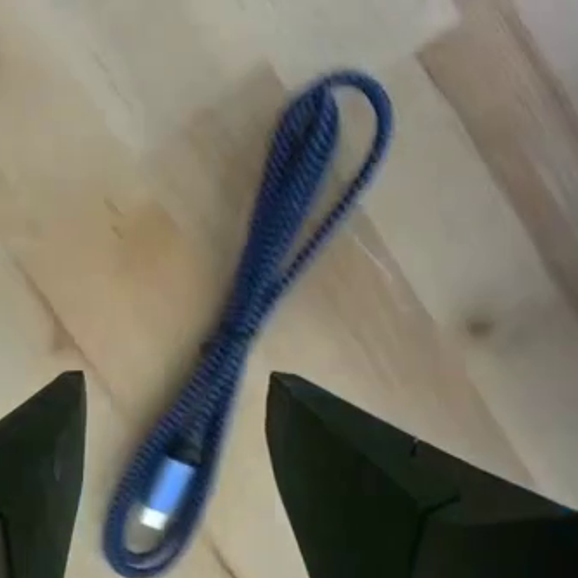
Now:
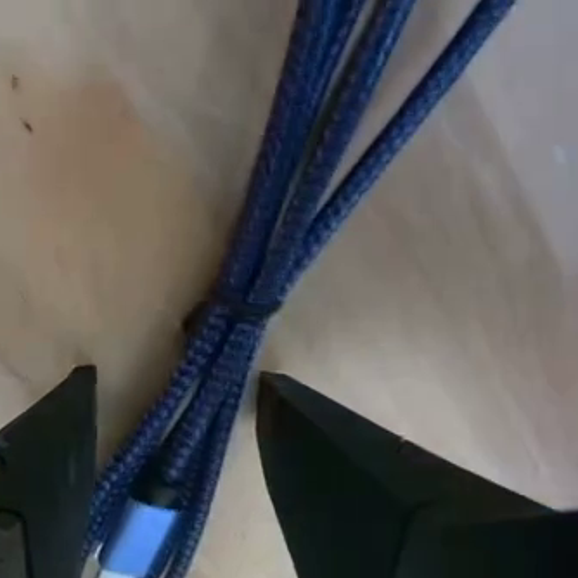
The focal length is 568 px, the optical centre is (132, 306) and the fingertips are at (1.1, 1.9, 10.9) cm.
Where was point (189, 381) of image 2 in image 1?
[203, 380]
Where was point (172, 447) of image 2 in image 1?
[192, 422]
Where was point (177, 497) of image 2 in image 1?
[195, 457]
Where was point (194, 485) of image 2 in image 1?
[204, 450]
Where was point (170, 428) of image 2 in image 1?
[191, 410]
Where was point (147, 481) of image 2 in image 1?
[176, 445]
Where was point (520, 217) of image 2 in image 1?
[404, 289]
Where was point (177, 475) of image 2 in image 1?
[194, 441]
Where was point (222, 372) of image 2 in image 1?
[224, 375]
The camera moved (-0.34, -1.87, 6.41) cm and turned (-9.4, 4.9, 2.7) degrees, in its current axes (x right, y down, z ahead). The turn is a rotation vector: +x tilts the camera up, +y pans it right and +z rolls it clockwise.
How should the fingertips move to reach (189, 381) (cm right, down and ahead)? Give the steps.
In image 1: (203, 380)
Lens distortion: small
Corrected for the turn = (203, 380) rotated by (9.4, -4.9, -2.7) degrees = (155, 284)
Parallax in y = 284 − 381 = -97 px
Pixels from centre = 284 − 306 = -22 px
Depth = (focal length × move down − pixels from centre × move ahead) ÷ parallax = (568 × (-1.87) − (-22) × 6.41) ÷ (-97) = (-1062.16 − (-141.02)) ÷ (-97) = -921.14 ÷ (-97) = 9.5 cm
Right of the camera = (x − centre x) × depth ÷ focal length = (189 − 132) × 9.5 ÷ 568 = 1.0 cm
Down from the camera = (y − centre y) × depth ÷ focal length = (381 − 306) × 9.5 ÷ 568 = 1.3 cm
Offset = (right, down, depth) − fingertips = (1.0, 1.3, 9.5) − (1.1, 1.9, 10.9) = (-0.1, -0.6, -1.4) cm
Would the fingertips close on that exact spot? maybe
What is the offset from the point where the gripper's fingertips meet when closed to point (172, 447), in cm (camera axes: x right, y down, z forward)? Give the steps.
In image 1: (192, 422)
Lens distortion: small
Corrected for the turn = (192, 422) rotated by (9.4, -4.9, -2.7) degrees = (146, 325)
Parallax in y = 325 − 447 = -122 px
Pixels from centre = 325 − 306 = 19 px
Depth = (focal length × move down − pixels from centre × move ahead) ÷ parallax = (568 × (-1.87) − 19 × 6.41) ÷ (-122) = (-1062.16 − 121.79) ÷ (-122) = -1183.95 ÷ (-122) = 9.7 cm
Right of the camera = (x − centre x) × depth ÷ focal length = (172 − 132) × 9.7 ÷ 568 = 0.7 cm
Down from the camera = (y − centre y) × depth ÷ focal length = (447 − 306) × 9.7 ÷ 568 = 2.4 cm
Offset = (right, down, depth) − fingertips = (0.7, 2.4, 9.7) − (1.1, 1.9, 10.9) = (-0.4, 0.5, -1.2) cm
Would the fingertips close on that exact spot? yes
